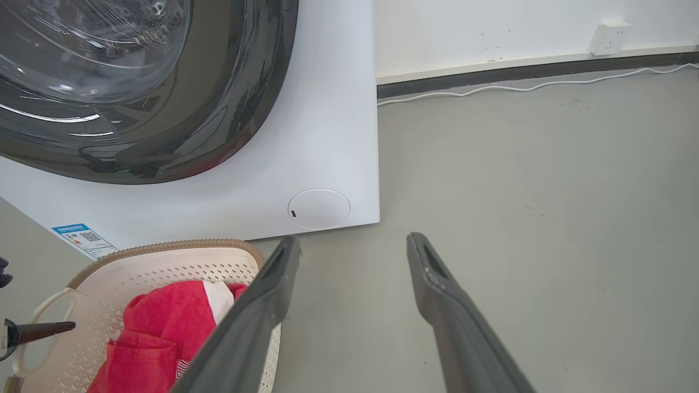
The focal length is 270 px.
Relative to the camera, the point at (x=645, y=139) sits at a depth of 66.8 cm.
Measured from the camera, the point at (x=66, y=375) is 33.3 cm away.
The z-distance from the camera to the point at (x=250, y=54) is 25.5 cm.
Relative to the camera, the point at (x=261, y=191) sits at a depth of 44.8 cm.
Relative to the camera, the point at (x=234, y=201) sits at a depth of 45.8 cm.
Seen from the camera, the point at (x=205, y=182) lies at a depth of 42.1 cm.
